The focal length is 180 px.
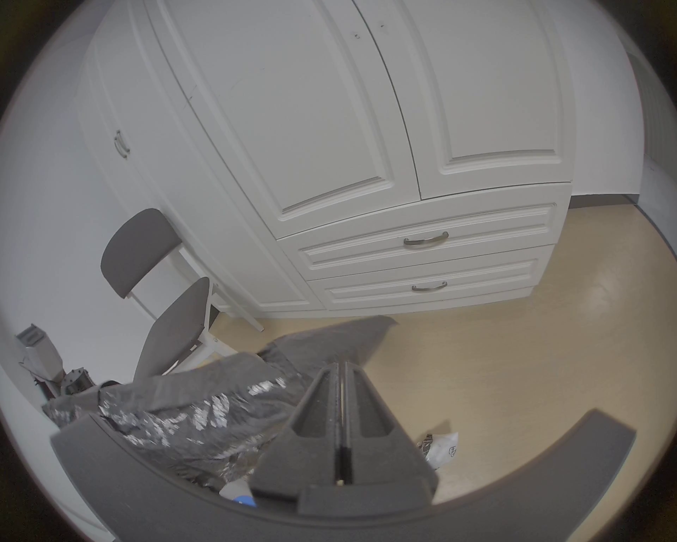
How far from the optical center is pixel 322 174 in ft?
1.176

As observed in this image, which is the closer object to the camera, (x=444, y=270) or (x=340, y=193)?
(x=340, y=193)

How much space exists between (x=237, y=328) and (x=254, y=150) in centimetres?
101.3

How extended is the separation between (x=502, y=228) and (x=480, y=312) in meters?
0.344

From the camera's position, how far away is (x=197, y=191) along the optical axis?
0.434m

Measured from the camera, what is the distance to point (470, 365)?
446mm

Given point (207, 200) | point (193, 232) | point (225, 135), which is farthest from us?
point (193, 232)

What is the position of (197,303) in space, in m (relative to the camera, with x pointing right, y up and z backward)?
(-0.441, -0.099, -0.485)

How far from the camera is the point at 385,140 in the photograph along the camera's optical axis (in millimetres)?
288

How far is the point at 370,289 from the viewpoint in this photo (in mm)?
600

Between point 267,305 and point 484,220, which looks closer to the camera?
point 484,220

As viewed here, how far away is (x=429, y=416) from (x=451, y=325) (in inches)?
12.25

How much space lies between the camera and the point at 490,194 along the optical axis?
296 millimetres

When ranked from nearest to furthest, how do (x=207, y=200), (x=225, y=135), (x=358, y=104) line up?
(x=358, y=104) < (x=225, y=135) < (x=207, y=200)

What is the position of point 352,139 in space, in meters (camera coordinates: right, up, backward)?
(0.027, 0.248, -0.298)

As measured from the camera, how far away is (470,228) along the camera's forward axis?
362 mm

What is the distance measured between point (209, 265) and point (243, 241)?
1.001ft

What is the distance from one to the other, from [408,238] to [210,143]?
1.775ft

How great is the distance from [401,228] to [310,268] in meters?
0.306

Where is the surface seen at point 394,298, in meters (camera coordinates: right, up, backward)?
(0.196, -0.092, -0.609)

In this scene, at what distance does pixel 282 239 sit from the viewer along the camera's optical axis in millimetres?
512

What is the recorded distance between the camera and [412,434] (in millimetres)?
384

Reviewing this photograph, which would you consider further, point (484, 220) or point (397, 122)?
point (484, 220)
